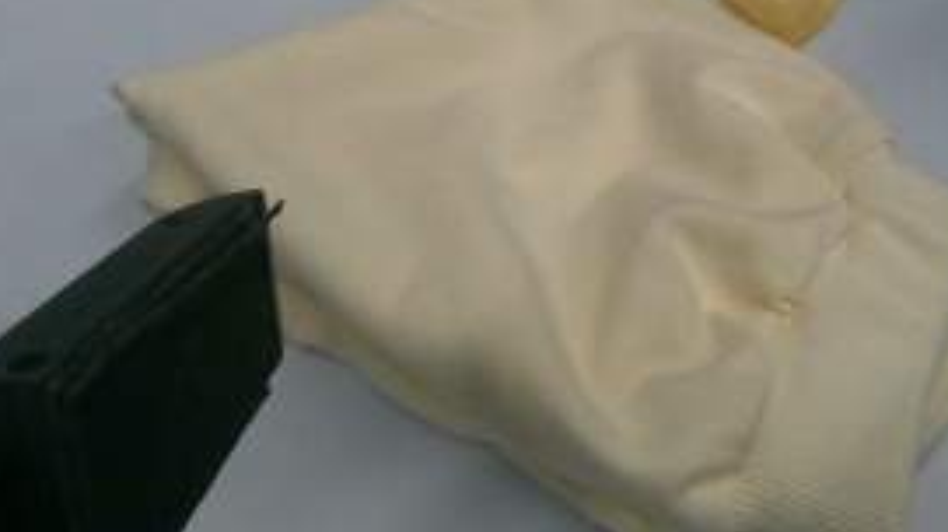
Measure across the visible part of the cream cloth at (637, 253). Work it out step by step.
Physical size ≈ 18.1 cm
Opposite edges: (296, 31), (926, 442)
Size in pixels = √((926 − 296)² + (442 − 31)²) = 752 px
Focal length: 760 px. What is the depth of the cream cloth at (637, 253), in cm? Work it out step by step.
Distance = focal length × physical size ÷ size in pixels = 760 × 18.1 ÷ 752 = 18.3 cm
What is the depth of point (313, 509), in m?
0.171
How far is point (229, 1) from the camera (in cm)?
26.1
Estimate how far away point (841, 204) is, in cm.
17.0
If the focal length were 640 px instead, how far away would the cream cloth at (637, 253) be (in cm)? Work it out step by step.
Distance = focal length × physical size ÷ size in pixels = 640 × 18.1 ÷ 752 = 15.4 cm
